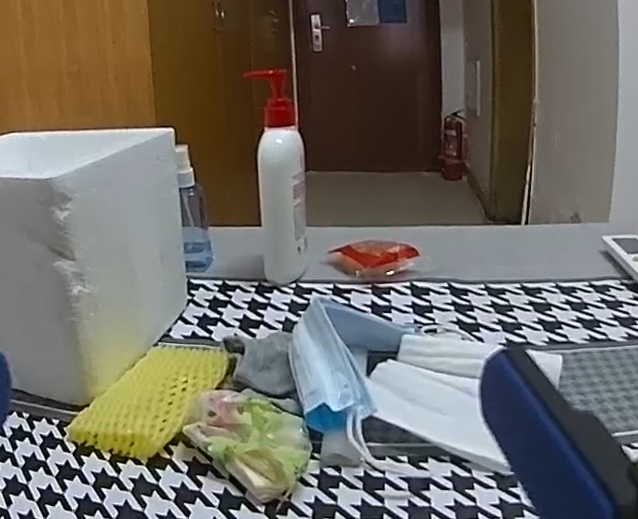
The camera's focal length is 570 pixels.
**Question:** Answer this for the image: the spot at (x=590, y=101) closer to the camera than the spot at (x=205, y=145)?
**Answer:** Yes

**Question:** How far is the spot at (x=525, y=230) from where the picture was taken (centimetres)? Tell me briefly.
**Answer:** Around 65.9 cm.

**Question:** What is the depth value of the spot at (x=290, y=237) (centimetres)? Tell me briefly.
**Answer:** I'd estimate 53.1 cm.

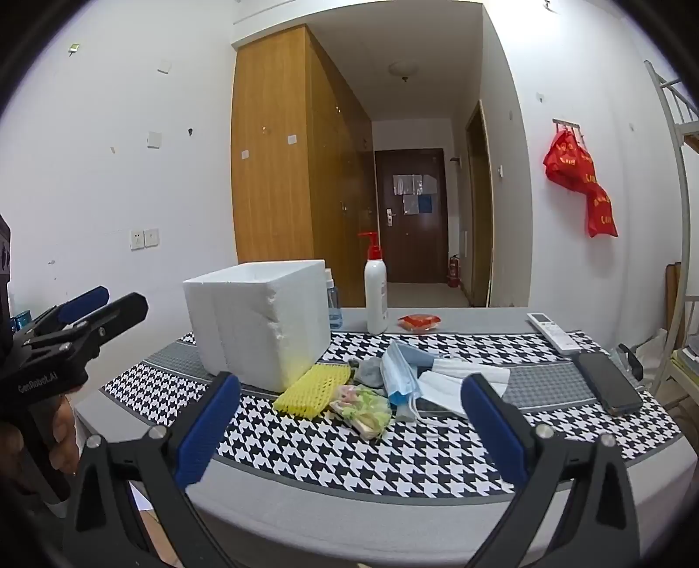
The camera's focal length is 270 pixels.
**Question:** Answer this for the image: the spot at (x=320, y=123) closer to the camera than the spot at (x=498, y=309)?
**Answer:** No

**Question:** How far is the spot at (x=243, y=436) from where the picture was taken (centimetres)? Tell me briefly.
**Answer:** Around 26.5 cm.

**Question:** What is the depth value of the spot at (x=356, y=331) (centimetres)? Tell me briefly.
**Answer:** I'd estimate 55.2 cm.

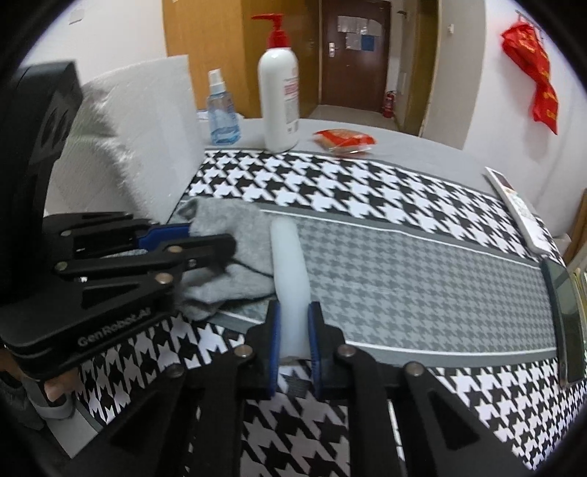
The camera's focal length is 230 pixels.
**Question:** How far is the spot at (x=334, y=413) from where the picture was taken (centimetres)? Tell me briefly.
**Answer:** Around 9.8 cm.

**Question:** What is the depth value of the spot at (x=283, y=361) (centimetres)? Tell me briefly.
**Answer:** I'd estimate 11.8 cm.

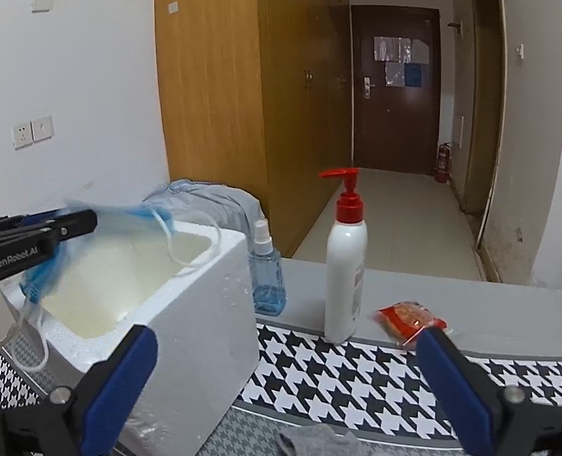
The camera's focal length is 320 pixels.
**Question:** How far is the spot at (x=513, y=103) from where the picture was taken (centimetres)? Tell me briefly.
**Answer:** Around 129.3 cm.

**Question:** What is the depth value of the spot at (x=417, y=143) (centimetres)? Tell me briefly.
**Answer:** I'd estimate 336.9 cm.

